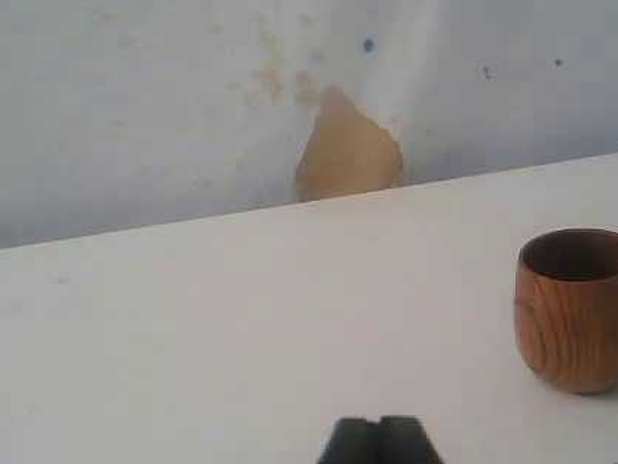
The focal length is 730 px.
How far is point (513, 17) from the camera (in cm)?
69.9
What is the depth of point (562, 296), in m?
0.380
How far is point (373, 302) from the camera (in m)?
0.540
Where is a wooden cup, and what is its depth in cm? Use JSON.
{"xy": [583, 313], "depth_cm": 37.8}
